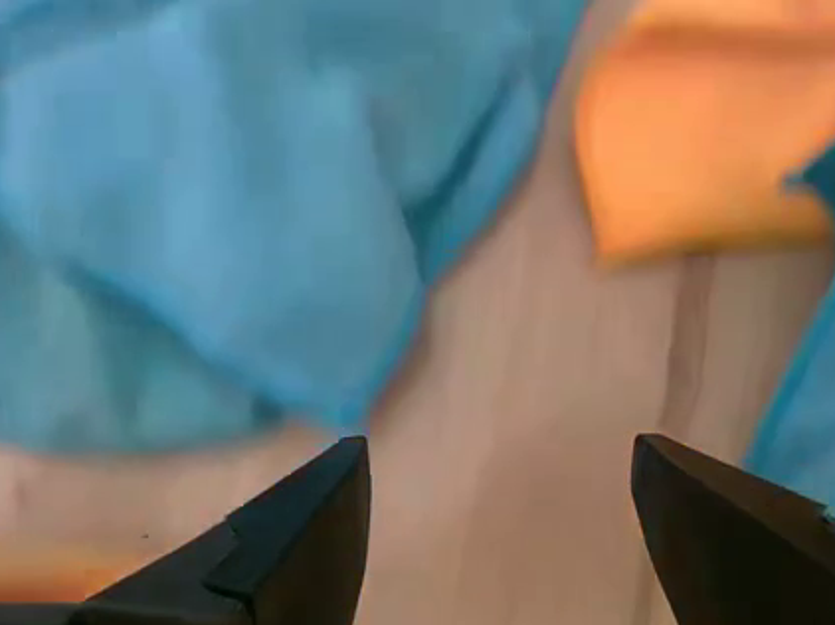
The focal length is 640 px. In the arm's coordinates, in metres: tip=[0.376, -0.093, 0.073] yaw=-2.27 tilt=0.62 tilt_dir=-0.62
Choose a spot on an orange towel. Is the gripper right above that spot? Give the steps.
Orange towel: at (731, 82)
Going straight down, the gripper lands at: (489, 502)
Gap right in the image ~ 0.079 m
Gap up in the image ~ 0.128 m
Image right, in the arm's axes = (cos(yaw), sin(yaw)) = (cos(-2.27), sin(-2.27)) = (-0.644, -0.765)
Image up, in the arm's axes = (-sin(yaw), cos(yaw)) = (0.765, -0.644)
Move = gap right * image right + gap up * image up = 0.079 * (-0.644, -0.765) + 0.128 * (0.765, -0.644) = (0.047, -0.143) m
New position = tip + move = (0.376, -0.093) + (0.047, -0.143) = (0.423, -0.236) m
Length of the move = sqrt(0.047**2 + (-0.143)**2) = 0.151 m
Lined up (within 0.02 m)? 0.151 >= 0.02, so no
